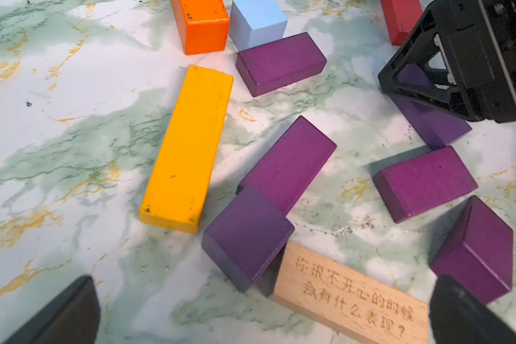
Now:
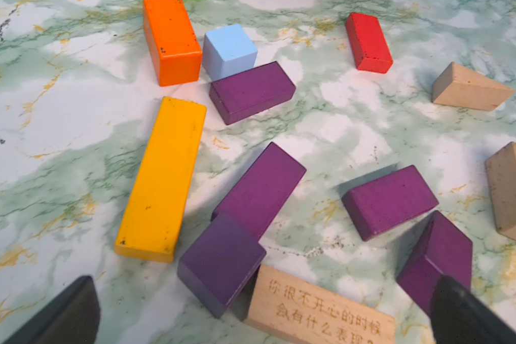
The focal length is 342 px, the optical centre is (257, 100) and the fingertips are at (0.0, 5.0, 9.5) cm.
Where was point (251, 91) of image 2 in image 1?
[280, 62]
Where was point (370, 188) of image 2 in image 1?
[403, 168]
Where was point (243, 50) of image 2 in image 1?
[272, 18]
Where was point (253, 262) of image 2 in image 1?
[280, 237]
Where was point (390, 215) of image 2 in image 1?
[425, 197]
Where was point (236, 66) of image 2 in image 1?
[264, 36]
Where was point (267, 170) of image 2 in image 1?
[296, 145]
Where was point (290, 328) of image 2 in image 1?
[317, 307]
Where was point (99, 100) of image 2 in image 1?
[124, 66]
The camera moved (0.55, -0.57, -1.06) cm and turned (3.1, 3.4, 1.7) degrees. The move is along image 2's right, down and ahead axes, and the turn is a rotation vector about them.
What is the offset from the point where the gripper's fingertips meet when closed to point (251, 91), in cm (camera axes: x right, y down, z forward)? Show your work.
Match in image 1: (280, 62)
Lens distortion: small, but non-square pixels can throw off triangulation
Estimated depth ≈ 24.8 cm
Right of the camera = (x - centre x) * depth / focal length = (251 - 257) * 24.8 / 342 = -0.4 cm
Down from the camera = (y - centre y) * depth / focal length = (91 - 100) * 24.8 / 342 = -0.7 cm
Offset = (right, down, depth) - fingertips = (-0.4, -0.7, 24.8) - (0.0, 5.0, 9.5) = (-0.4, -5.7, 15.3) cm
Between the fingers? no
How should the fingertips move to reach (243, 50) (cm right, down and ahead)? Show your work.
Match in image 1: (272, 18)
Lens distortion: small, but non-square pixels can throw off triangulation
Estimated depth ≈ 25.0 cm
Right of the camera ≈ -1.0 cm
Down from the camera ≈ -3.4 cm
Offset = (right, down, depth) - fingertips = (-1.0, -3.4, 25.0) - (0.0, 5.0, 9.5) = (-1.0, -8.4, 15.5) cm
Between the fingers? no
